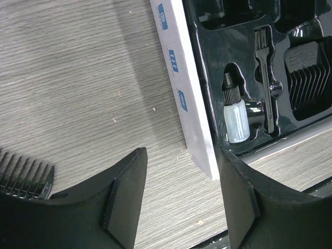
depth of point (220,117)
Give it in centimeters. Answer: 16.1
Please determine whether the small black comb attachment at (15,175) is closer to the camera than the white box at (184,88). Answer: No
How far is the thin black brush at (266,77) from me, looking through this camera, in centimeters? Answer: 16.3
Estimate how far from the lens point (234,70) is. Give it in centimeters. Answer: 15.6
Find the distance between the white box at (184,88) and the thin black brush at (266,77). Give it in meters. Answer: 0.062
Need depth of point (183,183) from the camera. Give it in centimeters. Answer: 23.4
